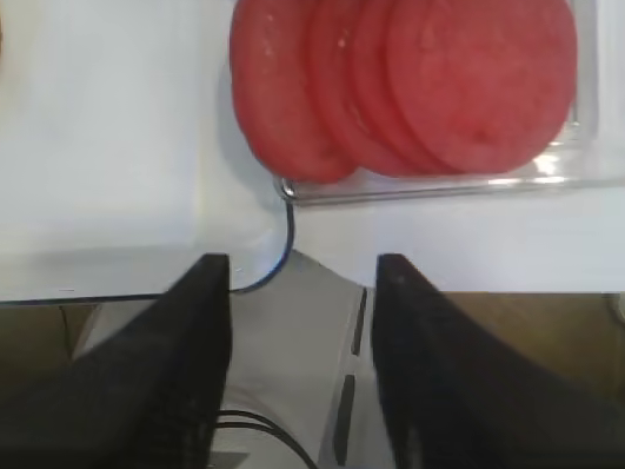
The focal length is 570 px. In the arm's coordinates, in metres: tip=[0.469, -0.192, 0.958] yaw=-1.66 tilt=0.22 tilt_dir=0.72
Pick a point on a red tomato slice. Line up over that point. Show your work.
Red tomato slice: at (481, 44)
Where the gripper would land: (348, 171)
Gap right in the picture ≈ 0.047 m
Gap up in the picture ≈ 0.052 m
Picture right, in the arm's axes = (cos(yaw), sin(yaw)) = (cos(-1.66), sin(-1.66)) = (-0.089, -0.996)
Picture up, in the arm's axes = (-sin(yaw), cos(yaw)) = (0.996, -0.089)
Move = gap right × picture right + gap up × picture up = 0.047 × (-0.089, -0.996) + 0.052 × (0.996, -0.089) = (0.048, -0.051) m
New position = tip + move = (0.469, -0.192) + (0.048, -0.051) = (0.517, -0.243) m
Distance to move = √(0.048² + (-0.051)²) = 0.070 m
Already lined up (within 0.02 m)? 0.070 ≥ 0.02, so no
